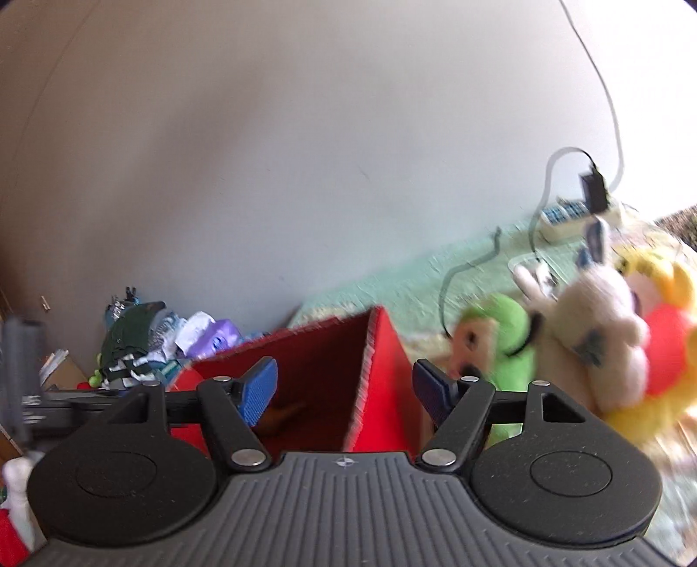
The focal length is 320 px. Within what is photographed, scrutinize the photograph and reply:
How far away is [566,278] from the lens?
39.6 cm

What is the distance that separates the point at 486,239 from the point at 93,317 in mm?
1465

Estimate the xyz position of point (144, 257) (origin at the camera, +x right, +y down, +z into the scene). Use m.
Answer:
(-0.627, -0.083, 0.868)

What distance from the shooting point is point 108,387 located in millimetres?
665

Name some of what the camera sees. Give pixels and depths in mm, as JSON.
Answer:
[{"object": "green plush toy", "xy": [500, 343], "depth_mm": 216}, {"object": "red cardboard box", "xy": [382, 348], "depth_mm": 277}]

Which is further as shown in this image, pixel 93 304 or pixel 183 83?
pixel 93 304

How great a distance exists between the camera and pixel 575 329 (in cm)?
21.1

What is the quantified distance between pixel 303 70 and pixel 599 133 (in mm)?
663

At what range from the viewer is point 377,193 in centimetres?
67.0

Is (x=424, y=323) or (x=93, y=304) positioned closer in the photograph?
(x=424, y=323)

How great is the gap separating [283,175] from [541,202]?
1.884 feet

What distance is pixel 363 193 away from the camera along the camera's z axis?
676mm

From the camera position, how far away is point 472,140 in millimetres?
580

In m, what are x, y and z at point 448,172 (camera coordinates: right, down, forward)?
(0.210, -0.230, 0.620)

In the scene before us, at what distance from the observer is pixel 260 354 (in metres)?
0.38

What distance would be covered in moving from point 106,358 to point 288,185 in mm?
660

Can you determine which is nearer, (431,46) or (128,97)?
(431,46)

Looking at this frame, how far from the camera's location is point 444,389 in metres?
0.10
